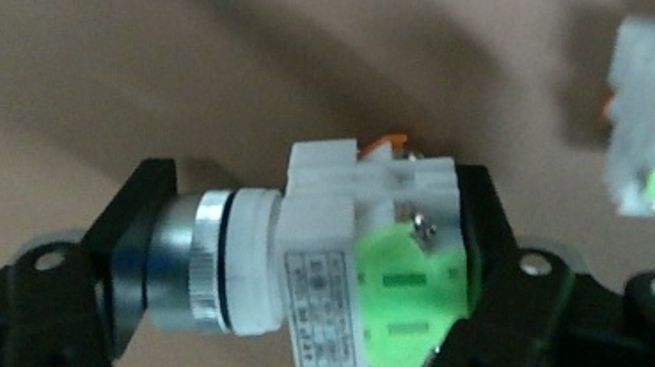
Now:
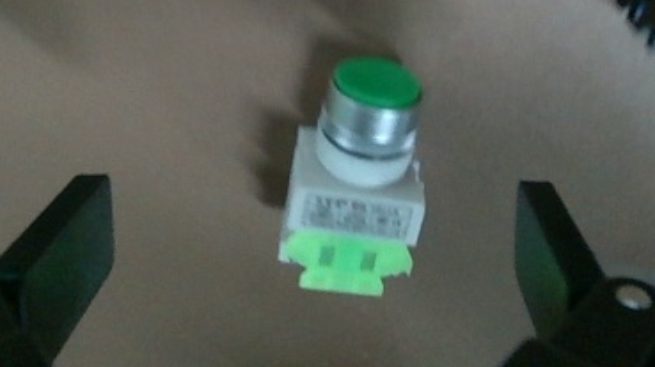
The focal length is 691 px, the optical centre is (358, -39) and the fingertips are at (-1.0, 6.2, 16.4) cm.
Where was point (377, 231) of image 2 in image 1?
out of view
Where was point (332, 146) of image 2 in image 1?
out of view
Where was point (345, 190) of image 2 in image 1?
out of view
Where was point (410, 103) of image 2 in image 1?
out of view
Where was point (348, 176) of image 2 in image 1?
out of view
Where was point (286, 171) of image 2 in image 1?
[601, 88]
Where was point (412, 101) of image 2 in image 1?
out of view
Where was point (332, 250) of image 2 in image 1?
out of view
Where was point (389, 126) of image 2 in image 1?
out of view
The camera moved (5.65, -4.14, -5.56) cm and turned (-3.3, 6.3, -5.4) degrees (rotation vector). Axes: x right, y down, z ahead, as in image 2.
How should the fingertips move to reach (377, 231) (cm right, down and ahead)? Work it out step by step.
Same point in image 1: out of view, so can't triangulate
Estimated depth: about 18.8 cm
Right of the camera = (x - centre x) * depth / focal length = (377 - 358) * 18.8 / 691 = 0.5 cm
Down from the camera = (y - centre y) * depth / focal length = (231 - (-39)) * 18.8 / 691 = 7.3 cm
Offset = (right, down, depth) - fingertips = (0.5, 7.3, 18.8) - (-1.0, 6.2, 16.4) = (1.5, 1.1, 2.4) cm
Is that point where the fingertips would close? no
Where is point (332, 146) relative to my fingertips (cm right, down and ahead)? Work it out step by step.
Same point in image 1: out of view, so can't triangulate
Estimated depth: about 18.5 cm
Right of the camera = (x - centre x) * depth / focal length = (332 - 358) * 18.5 / 691 = -0.7 cm
Down from the camera = (y - centre y) * depth / focal length = (146 - (-39)) * 18.5 / 691 = 5.0 cm
Offset = (right, down, depth) - fingertips = (-0.7, 5.0, 18.5) - (-1.0, 6.2, 16.4) = (0.3, -1.2, 2.1) cm
Is that point where the fingertips would close? no
